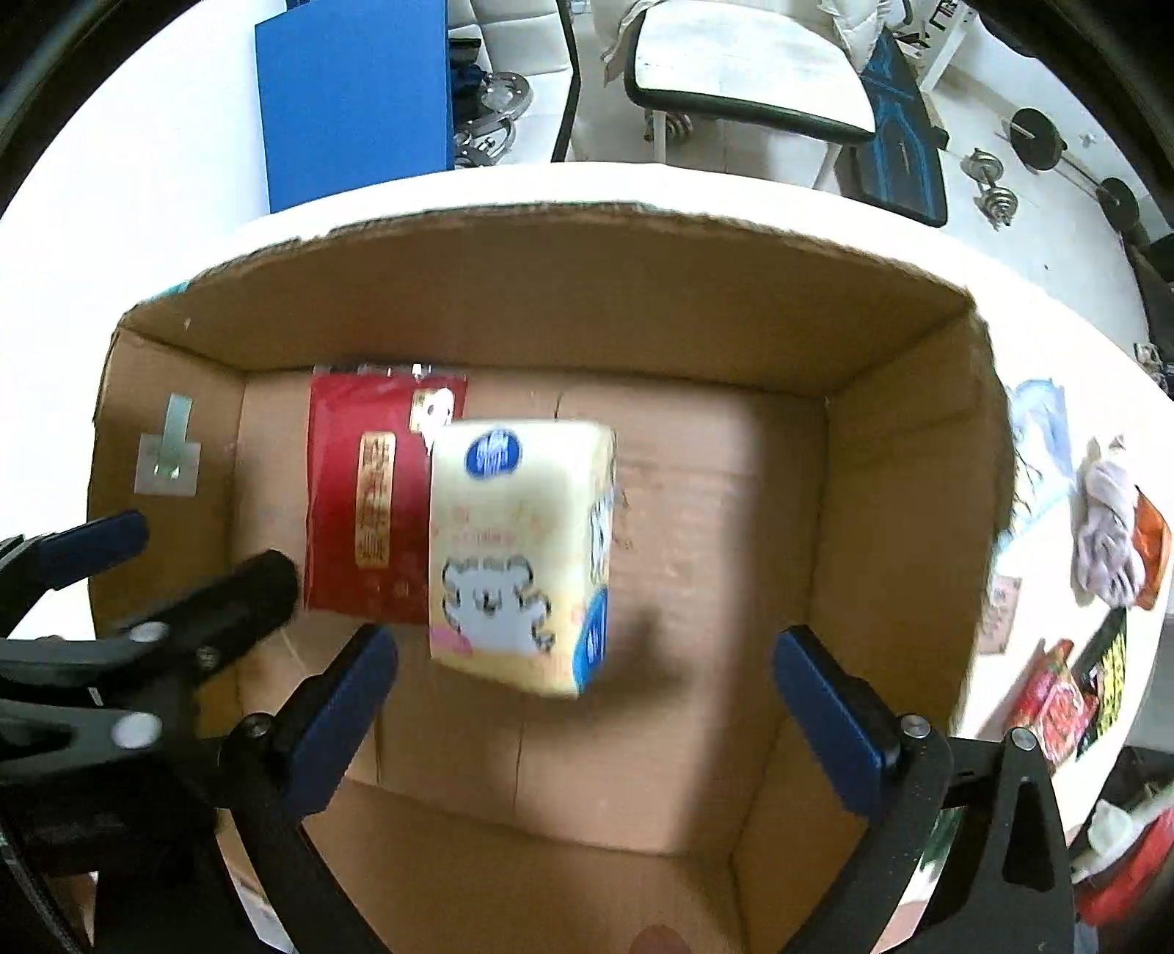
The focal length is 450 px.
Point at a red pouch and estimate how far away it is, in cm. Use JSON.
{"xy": [367, 507], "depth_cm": 19.6}
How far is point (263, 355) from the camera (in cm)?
19.4
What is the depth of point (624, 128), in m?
0.850
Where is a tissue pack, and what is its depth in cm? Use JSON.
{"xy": [522, 551], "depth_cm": 16.1}
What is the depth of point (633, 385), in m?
0.205
